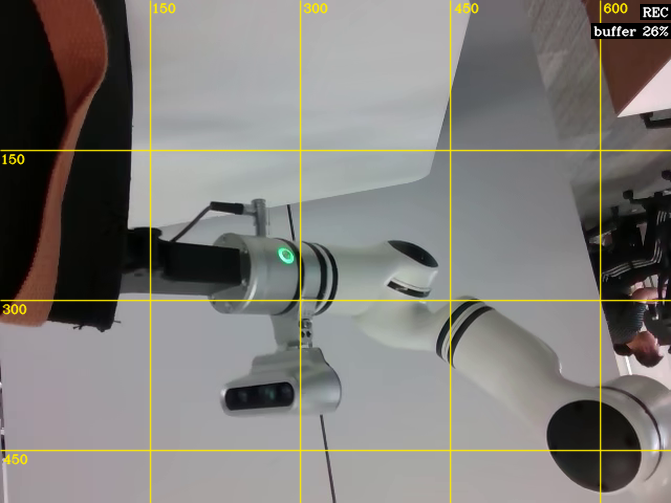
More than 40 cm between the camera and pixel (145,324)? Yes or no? Yes
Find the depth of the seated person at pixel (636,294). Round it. 428 cm
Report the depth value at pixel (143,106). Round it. 51 cm
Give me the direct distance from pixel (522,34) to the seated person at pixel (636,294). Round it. 386 cm
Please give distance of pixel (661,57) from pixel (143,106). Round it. 96 cm
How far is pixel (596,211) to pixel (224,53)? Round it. 414 cm
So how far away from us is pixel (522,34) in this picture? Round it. 91 cm
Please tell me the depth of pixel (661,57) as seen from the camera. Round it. 110 cm
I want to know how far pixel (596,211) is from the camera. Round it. 418 cm
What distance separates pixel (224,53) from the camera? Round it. 46 cm
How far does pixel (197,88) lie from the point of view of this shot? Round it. 50 cm
